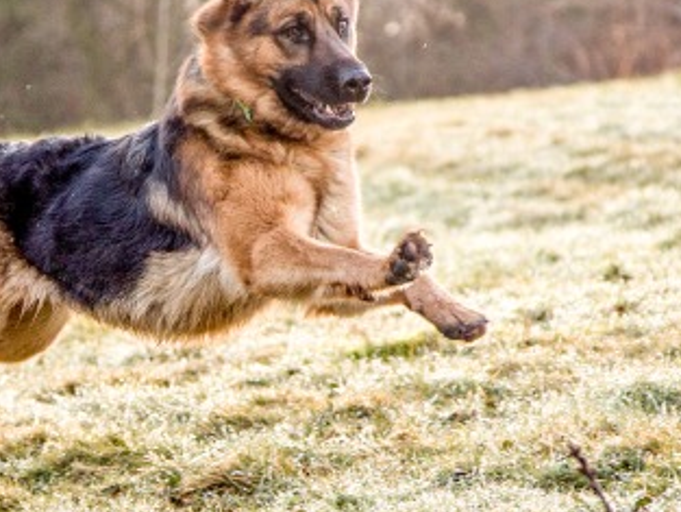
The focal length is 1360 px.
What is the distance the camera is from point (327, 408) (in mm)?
6928

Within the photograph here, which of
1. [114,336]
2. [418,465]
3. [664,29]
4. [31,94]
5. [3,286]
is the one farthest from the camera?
[31,94]

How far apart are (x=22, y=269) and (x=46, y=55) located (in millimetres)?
31754

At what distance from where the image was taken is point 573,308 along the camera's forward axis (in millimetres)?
8552

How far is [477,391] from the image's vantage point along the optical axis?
686 centimetres

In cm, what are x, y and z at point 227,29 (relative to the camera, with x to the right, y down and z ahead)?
(-54, -107, 649)

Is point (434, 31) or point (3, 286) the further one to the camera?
point (434, 31)

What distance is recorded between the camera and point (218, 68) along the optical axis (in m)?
6.41

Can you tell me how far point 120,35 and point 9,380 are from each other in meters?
30.2

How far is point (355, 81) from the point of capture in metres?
6.12

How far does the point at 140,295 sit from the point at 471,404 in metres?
1.70

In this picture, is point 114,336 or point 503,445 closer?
point 503,445

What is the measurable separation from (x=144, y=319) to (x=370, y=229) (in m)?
6.56

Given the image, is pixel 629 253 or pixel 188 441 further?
pixel 629 253

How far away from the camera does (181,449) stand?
651cm

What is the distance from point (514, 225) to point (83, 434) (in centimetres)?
659

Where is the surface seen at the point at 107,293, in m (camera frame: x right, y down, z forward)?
(-1.14, 0.18, 6.56)

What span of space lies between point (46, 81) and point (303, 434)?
32185 mm

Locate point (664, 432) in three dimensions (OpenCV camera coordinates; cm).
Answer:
(137, 75, 579)

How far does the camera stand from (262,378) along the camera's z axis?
777 centimetres

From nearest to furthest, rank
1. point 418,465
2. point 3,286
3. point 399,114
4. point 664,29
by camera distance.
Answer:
point 418,465
point 3,286
point 399,114
point 664,29

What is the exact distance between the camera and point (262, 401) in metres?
7.22

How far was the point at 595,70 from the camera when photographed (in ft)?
94.5
